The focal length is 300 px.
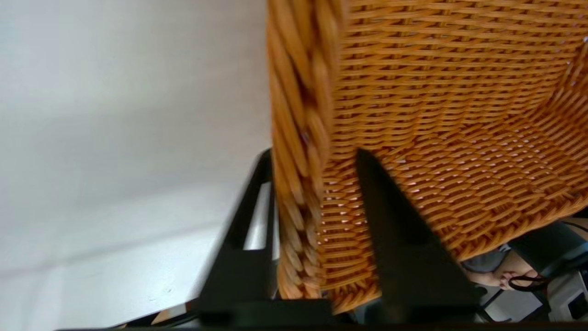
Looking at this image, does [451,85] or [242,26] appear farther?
[451,85]

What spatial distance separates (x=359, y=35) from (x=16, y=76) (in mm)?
144

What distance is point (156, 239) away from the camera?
0.195 meters

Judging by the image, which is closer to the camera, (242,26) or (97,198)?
(242,26)

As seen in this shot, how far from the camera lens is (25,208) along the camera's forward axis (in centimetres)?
14.8

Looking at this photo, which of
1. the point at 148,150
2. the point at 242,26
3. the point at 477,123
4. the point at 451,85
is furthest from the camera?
the point at 477,123

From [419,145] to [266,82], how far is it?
10.3 cm

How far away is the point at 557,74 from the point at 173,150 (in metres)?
0.257

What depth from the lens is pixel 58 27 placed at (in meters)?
0.110

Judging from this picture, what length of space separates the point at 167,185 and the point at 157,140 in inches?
1.24

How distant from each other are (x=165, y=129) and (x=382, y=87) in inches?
4.54

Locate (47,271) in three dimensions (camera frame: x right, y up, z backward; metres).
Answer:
(-0.152, -0.062, -0.178)

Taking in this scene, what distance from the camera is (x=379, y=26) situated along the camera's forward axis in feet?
0.459

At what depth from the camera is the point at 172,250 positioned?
20.8 centimetres

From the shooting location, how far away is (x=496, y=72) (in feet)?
0.593

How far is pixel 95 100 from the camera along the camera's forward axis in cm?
12.9

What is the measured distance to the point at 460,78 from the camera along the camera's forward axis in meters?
0.172

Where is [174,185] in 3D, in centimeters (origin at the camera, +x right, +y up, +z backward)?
(-7.3, -1.0, -17.4)

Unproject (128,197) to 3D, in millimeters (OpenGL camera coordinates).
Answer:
(-97, -16, -167)

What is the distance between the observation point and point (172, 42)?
0.126m

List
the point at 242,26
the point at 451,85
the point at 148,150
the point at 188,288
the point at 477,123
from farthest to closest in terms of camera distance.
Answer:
the point at 188,288, the point at 477,123, the point at 451,85, the point at 148,150, the point at 242,26

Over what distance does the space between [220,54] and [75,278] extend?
0.568 ft

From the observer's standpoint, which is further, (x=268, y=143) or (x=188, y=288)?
(x=188, y=288)
